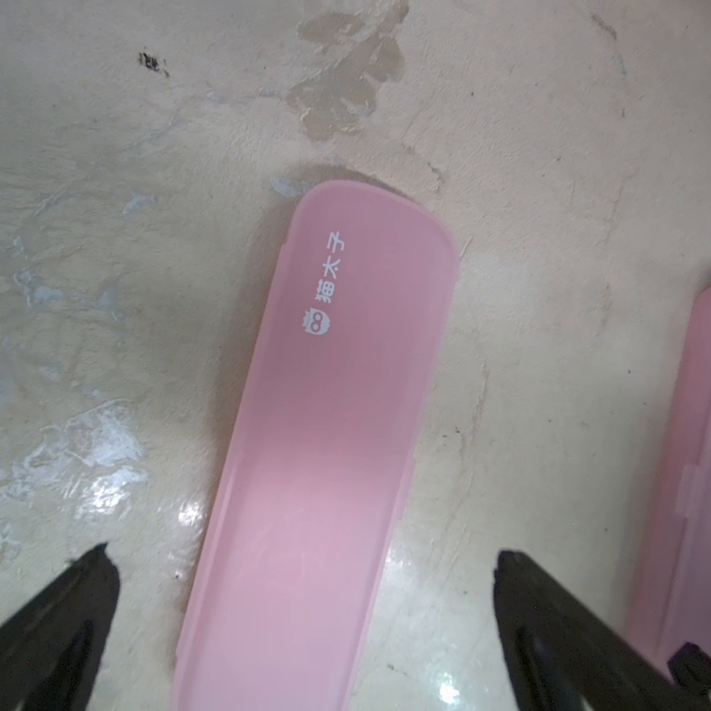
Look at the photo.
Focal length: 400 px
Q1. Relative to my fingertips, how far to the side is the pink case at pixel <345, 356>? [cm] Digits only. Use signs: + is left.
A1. -1.3

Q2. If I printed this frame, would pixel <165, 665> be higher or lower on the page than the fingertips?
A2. lower

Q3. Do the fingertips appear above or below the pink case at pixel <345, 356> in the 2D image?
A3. below

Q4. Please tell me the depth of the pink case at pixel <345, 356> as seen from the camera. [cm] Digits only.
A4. 15.7

